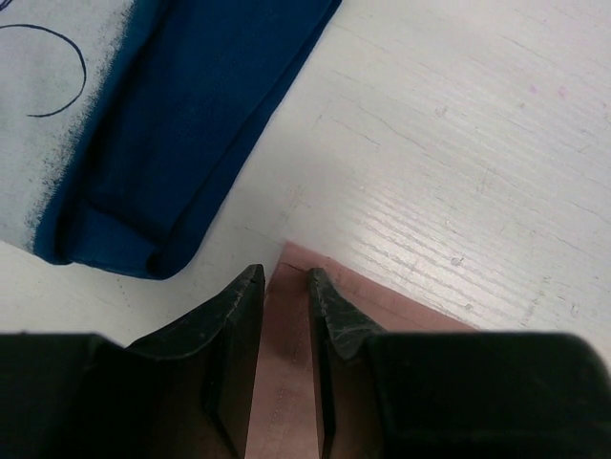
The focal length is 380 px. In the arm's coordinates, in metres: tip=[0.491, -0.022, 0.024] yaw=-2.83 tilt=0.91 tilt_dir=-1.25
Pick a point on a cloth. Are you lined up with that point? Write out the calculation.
Cloth: at (119, 172)
Where the gripper would land if lowered vertically: (285, 273)
Error right in the picture: about -0.067 m
Error up in the picture: about 0.041 m
Picture right, in the arm's axes = (cos(yaw), sin(yaw)) = (cos(-2.83), sin(-2.83)) = (-0.952, -0.307)
Picture up, in the arm's axes = (-sin(yaw), cos(yaw)) = (0.307, -0.952)
Move = error right * picture right + error up * picture up = -0.067 * (-0.952, -0.307) + 0.041 * (0.307, -0.952) = (0.076, -0.018) m
Target = tip + move = (0.491, -0.022) + (0.076, -0.018) = (0.567, -0.040) m
Length of the move = sqrt(0.076^2 + (-0.018)^2) = 0.078 m
Lined up (within 0.02 m)? 0.078 >= 0.02, so no
